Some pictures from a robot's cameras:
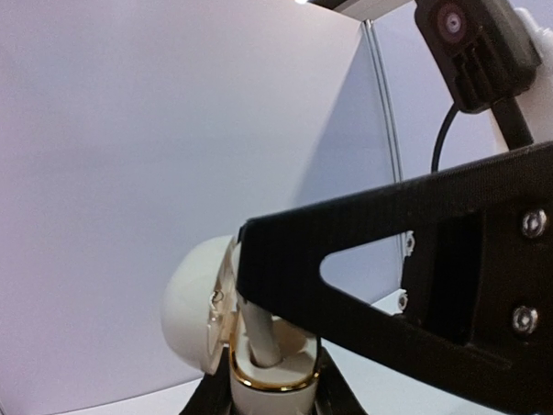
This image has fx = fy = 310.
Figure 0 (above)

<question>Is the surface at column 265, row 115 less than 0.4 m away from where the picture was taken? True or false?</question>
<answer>False.</answer>
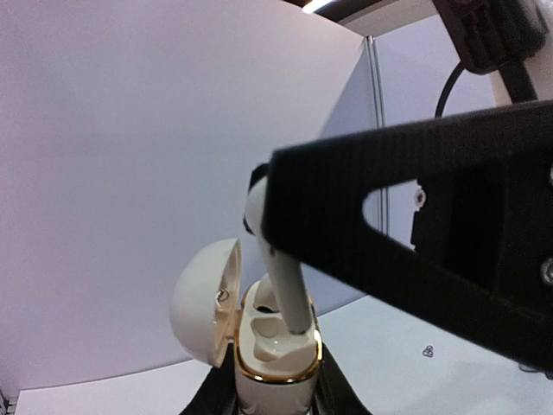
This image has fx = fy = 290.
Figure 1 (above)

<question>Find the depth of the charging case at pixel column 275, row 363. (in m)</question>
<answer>0.061</answer>
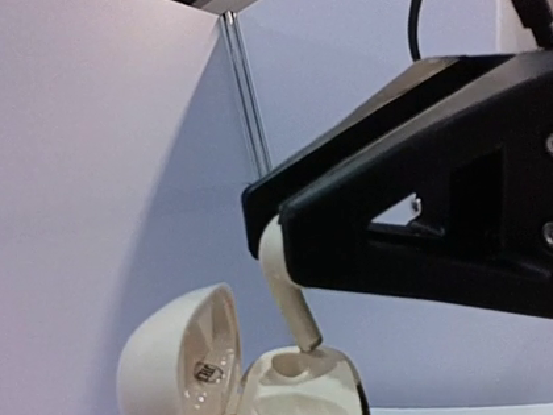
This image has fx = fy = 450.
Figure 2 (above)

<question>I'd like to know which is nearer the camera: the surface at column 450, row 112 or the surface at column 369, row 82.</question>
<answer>surface at column 450, row 112</answer>
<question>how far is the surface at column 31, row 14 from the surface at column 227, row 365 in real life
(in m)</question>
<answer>0.747</answer>
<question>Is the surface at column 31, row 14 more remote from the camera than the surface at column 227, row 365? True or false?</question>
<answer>True.</answer>
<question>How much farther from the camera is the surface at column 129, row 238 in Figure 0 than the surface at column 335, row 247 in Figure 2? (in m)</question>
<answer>0.467</answer>
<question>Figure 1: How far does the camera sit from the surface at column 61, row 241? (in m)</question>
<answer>0.457</answer>
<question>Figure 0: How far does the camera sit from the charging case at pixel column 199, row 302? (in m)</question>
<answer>0.066</answer>
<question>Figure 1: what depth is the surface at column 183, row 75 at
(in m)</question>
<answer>0.582</answer>
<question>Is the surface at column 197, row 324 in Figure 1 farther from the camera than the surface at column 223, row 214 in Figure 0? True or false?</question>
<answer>False.</answer>
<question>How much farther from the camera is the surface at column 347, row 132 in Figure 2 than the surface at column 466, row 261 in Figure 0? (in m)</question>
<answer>0.030</answer>
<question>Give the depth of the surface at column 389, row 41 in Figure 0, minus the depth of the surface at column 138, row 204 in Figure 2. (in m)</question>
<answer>0.169</answer>
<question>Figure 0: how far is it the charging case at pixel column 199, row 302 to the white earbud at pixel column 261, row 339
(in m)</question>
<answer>0.016</answer>
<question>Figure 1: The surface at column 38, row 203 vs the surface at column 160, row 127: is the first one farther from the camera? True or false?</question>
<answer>False.</answer>
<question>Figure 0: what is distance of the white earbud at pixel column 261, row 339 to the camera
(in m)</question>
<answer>0.062</answer>
